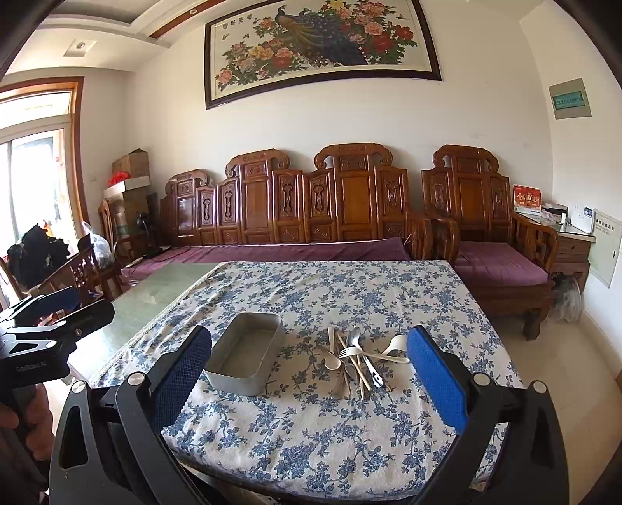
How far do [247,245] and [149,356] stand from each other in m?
1.280

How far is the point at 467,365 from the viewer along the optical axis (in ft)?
1.247

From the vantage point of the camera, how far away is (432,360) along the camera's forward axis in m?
0.087

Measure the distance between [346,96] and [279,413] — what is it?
1737mm

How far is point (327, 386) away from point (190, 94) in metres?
2.312

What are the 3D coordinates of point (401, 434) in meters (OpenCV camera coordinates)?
(0.145, 0.270, 0.284)

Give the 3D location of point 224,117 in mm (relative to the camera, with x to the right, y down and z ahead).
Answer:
(-673, -1150, 1566)

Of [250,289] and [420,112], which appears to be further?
[420,112]

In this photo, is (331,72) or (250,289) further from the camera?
(331,72)

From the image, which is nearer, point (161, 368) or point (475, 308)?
point (161, 368)

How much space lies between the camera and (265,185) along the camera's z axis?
163.9cm

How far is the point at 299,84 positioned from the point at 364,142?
25.20 inches

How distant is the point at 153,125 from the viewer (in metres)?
1.703

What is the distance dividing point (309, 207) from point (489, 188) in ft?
4.210

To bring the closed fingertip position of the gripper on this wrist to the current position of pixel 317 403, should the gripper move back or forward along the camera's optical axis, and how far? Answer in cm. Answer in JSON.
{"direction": "forward", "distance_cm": 24.1}

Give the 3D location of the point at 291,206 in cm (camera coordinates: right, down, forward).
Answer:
(-12.3, -38.1, 161.5)

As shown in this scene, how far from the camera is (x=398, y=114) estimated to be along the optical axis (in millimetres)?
1305

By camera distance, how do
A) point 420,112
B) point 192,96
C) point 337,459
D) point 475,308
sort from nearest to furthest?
point 337,459 → point 475,308 → point 420,112 → point 192,96

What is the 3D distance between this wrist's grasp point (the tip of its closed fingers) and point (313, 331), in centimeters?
45.8

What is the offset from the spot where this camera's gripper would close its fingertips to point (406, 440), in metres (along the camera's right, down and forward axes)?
(0.148, 0.239, 0.141)

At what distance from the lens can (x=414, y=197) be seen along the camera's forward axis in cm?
148.0

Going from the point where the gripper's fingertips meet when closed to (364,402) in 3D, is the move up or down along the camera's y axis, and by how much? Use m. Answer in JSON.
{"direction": "down", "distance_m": 0.208}

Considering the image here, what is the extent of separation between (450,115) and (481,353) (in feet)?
5.134

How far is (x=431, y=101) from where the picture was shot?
1.202 metres

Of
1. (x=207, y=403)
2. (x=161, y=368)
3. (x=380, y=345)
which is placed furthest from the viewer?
(x=380, y=345)

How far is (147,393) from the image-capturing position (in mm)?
62

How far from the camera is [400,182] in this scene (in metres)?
1.410
